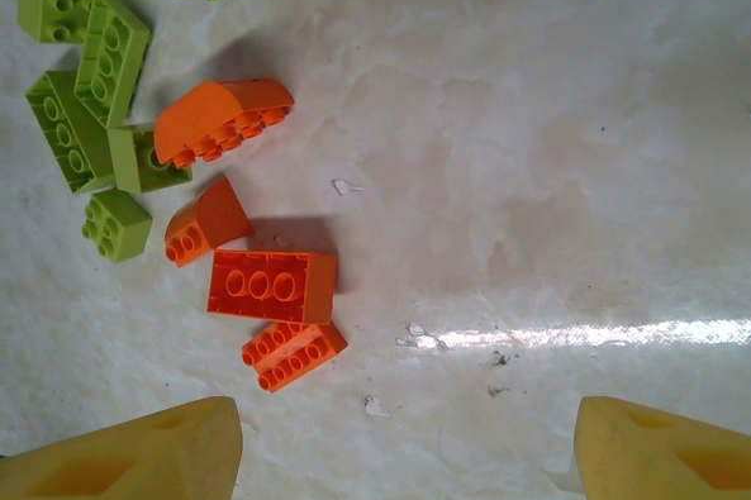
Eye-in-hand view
If the green brick seen at (74,133) were stacked directly on top of the orange hollow-bottomed brick seen at (218,114), which way would the green brick seen at (74,133) have to shift sideways in the image: right or left? -> Right.
If someone pokes the left side of the green brick seen at (74,133) from the camera's perspective, does it slide closer or farther with respect to the orange hollow-bottomed brick seen at (218,114)? -> Closer.
